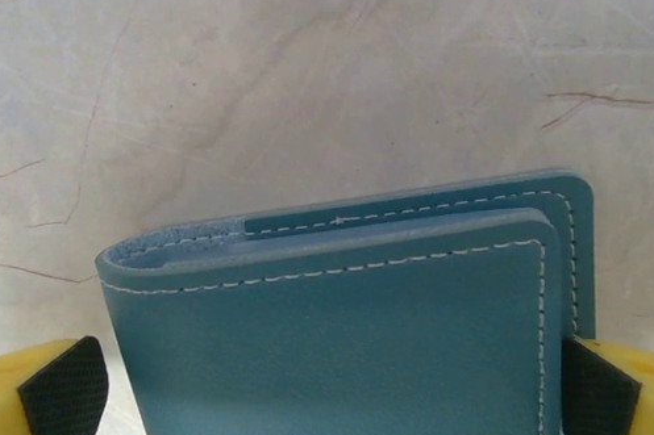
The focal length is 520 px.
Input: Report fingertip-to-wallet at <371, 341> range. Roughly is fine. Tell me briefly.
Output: Something like 0.02 metres.
